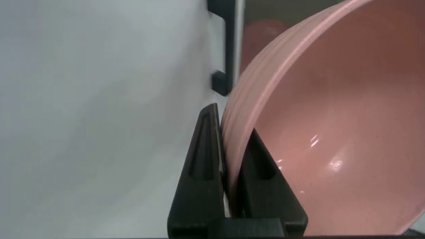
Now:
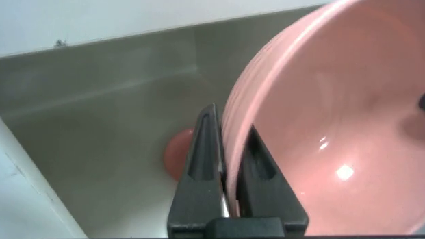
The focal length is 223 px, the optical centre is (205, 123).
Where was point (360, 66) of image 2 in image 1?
out of view
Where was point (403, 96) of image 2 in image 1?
out of view
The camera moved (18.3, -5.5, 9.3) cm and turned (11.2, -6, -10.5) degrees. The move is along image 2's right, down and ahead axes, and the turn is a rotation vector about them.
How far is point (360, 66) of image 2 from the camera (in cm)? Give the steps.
In image 1: out of view, so can't triangulate
Estimated depth: about 14.5 cm
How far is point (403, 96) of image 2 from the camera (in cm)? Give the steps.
In image 1: out of view, so can't triangulate
Estimated depth: about 14.6 cm
